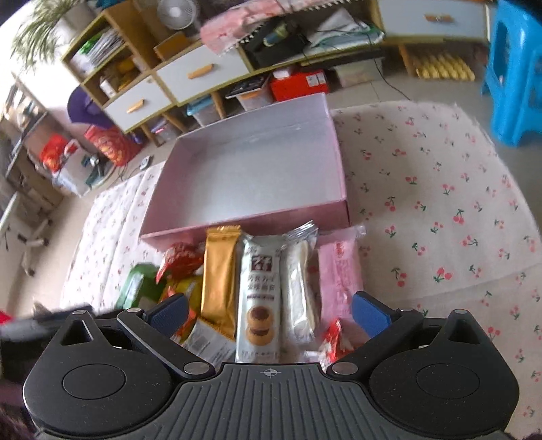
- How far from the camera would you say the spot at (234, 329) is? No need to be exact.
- 22 cm.
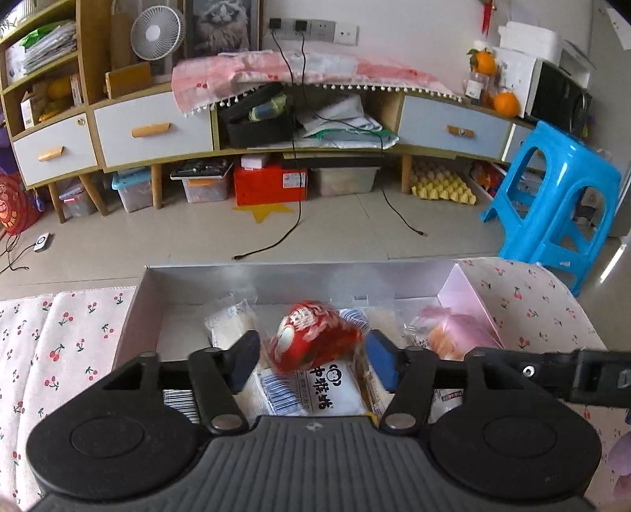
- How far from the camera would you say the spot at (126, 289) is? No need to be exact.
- 23 cm.
